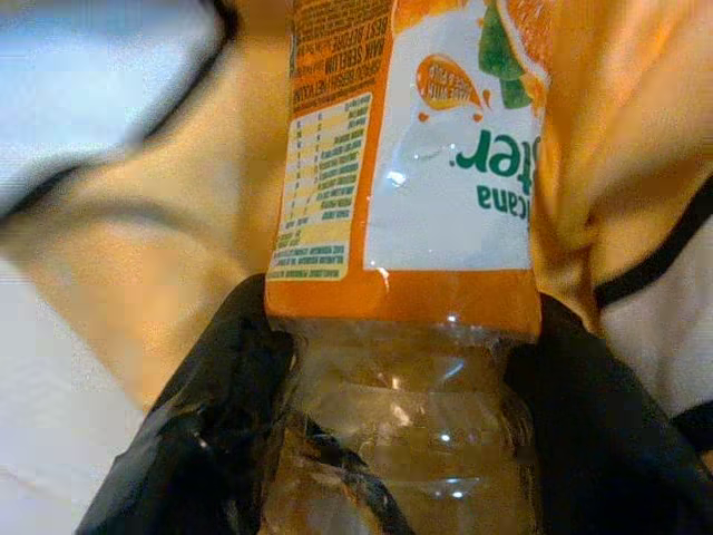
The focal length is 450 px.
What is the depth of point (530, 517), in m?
0.071
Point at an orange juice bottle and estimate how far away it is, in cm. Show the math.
Location: (402, 284)
Edges: (270, 263), (530, 269)
Apparent size = sqrt((530 - 270)^2 + (269 - 263)^2) = 260 px
Actual size ≈ 4.1 cm
Depth = focal length * actual size / apparent size = 450 * 4.1 / 260 = 7.1 cm
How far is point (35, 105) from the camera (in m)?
0.093
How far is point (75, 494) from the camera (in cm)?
12.5
